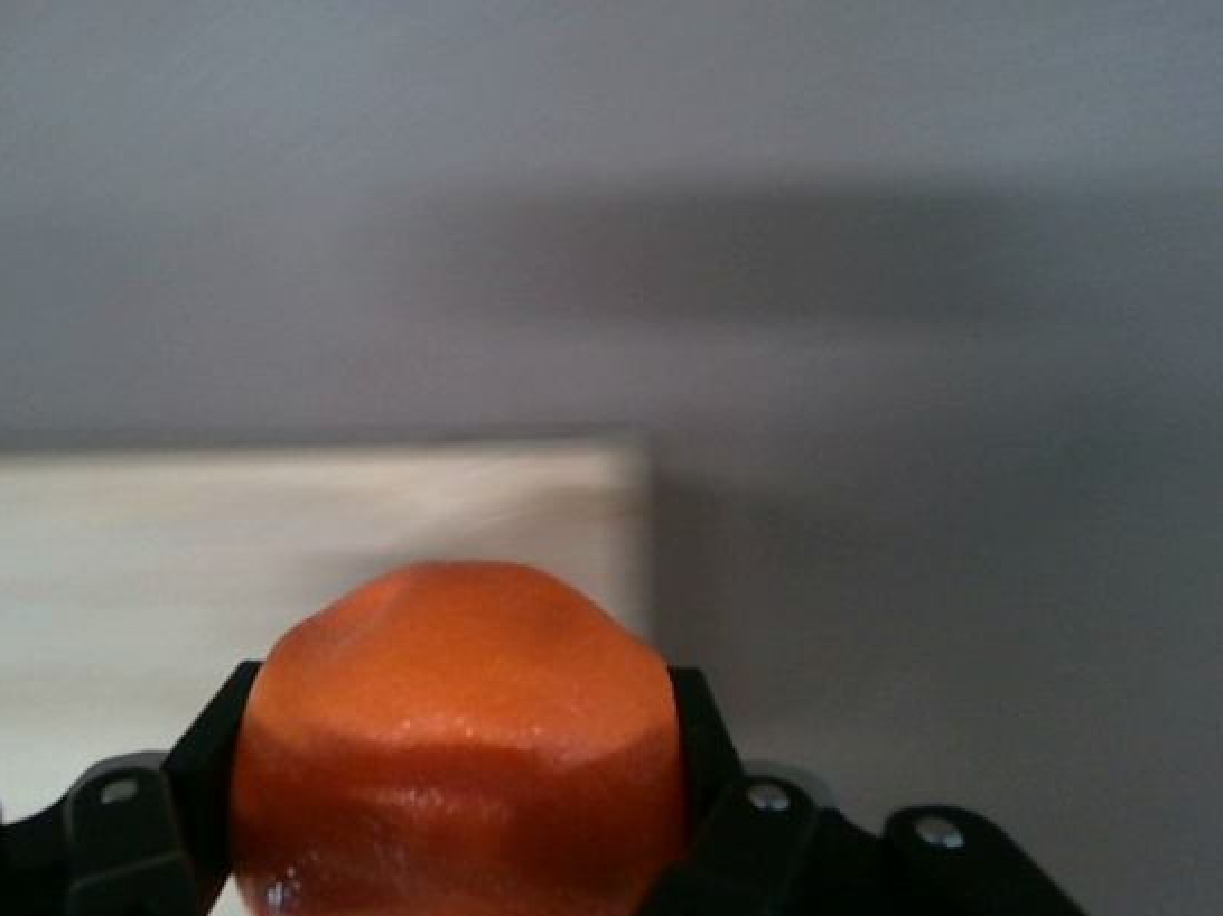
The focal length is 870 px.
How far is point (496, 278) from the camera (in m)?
0.21
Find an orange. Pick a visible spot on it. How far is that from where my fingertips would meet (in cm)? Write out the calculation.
Where the fingertips would meet: pixel (470, 731), depth: about 16.4 cm
Orange: pixel (460, 751), depth: about 11.7 cm
Ahead = object depth - fingertip depth = 11.7 - 16.4 = -4.7 cm
Right of the fingertips: about 0.2 cm
Down from the fingertips: about -1.5 cm
Distance = sqrt(ahead^2 + right^2 + down^2) = sqrt((-4.7)^2 + 0.2^2 + (-1.5)^2) = 4.9 cm
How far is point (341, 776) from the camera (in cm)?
11.6
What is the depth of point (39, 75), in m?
0.20
